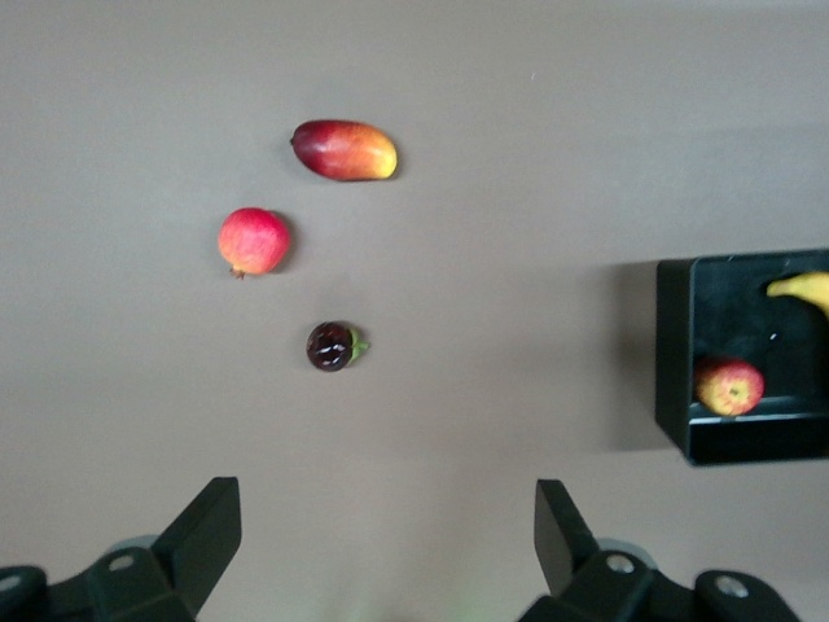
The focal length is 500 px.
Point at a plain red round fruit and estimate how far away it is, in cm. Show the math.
Pixel: (254, 239)
Edge pixels: (222, 255), (285, 224)
Size in the image = sqrt((285 - 222)^2 + (255 - 224)^2) = 70 px
Real size ≈ 8.1 cm
Distance = focal length * real size / size in the image = 500 * 8.1 / 70 = 57.9 cm
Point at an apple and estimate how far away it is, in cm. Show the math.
Pixel: (729, 385)
Edge pixels: (729, 357), (729, 415)
Size in the image = 415 - 357 = 58 px
Real size ≈ 6.9 cm
Distance = focal length * real size / size in the image = 500 * 6.9 / 58 = 59.5 cm
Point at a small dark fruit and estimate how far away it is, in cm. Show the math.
Pixel: (334, 344)
Edge pixels: (312, 363), (353, 327)
Size in the image = sqrt((353 - 312)^2 + (363 - 327)^2) = 55 px
Real size ≈ 6.6 cm
Distance = focal length * real size / size in the image = 500 * 6.6 / 55 = 60.0 cm
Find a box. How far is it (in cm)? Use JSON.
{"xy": [715, 310], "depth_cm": 63.7}
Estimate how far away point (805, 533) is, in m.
0.69
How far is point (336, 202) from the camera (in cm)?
62.8
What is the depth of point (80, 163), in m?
0.63
